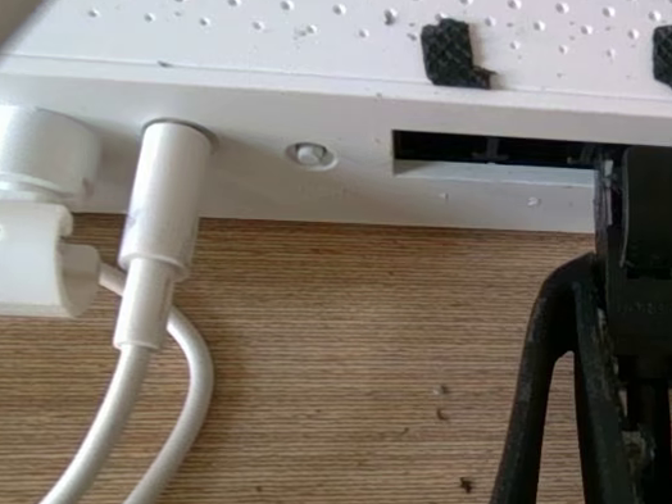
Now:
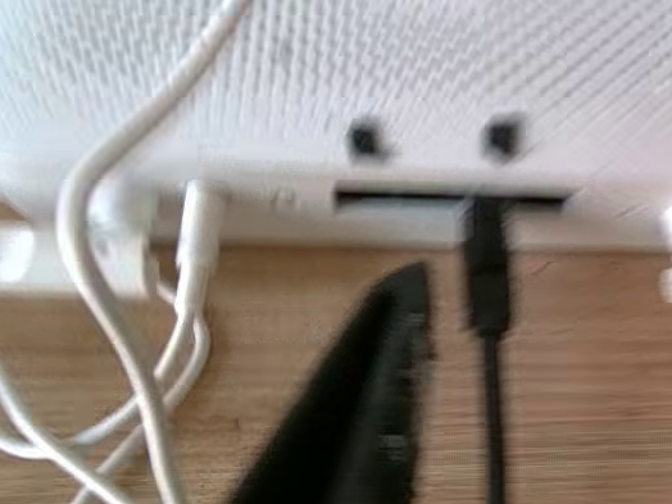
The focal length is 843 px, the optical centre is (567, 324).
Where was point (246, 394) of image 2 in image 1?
[233, 478]
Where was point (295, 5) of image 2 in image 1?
out of view
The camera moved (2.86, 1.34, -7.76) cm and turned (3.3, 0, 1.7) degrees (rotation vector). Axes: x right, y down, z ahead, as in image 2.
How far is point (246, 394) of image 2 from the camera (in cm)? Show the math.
Same point in image 1: (233, 478)
Lens distortion: small
With the camera's turn undone = (233, 478) rotated by (-3.3, 0, -1.7) degrees = (234, 539)
Parallax in y = 539 - 394 = 145 px
Pixels from centre = 539 - 324 = 215 px
Depth = (focal length * move down - pixels from centre * move ahead) / parallax = (843 * 1.34 - 215 * (-7.76)) / 145 = (1129.62 - (-1668.4)) / 145 = 2798.02 / 145 = 19.3 cm
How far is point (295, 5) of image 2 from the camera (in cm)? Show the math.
Same point in image 1: out of view, so can't triangulate
Depth ≈ 19.8 cm
